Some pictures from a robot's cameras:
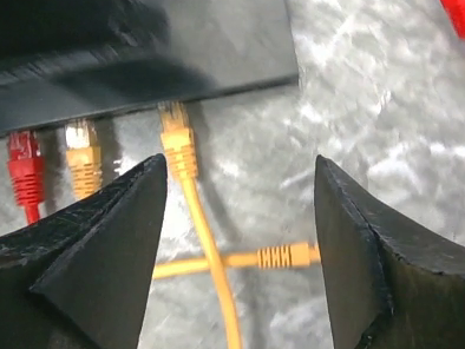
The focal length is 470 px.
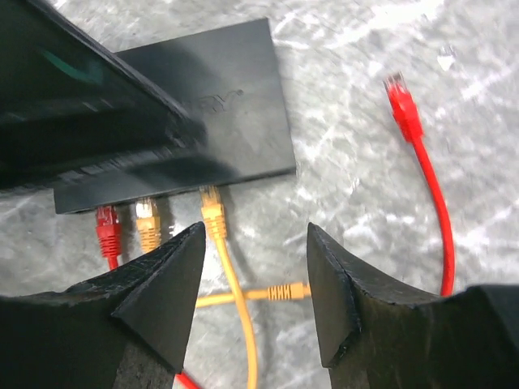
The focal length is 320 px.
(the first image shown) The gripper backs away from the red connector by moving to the right.
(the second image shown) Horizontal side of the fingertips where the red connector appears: left
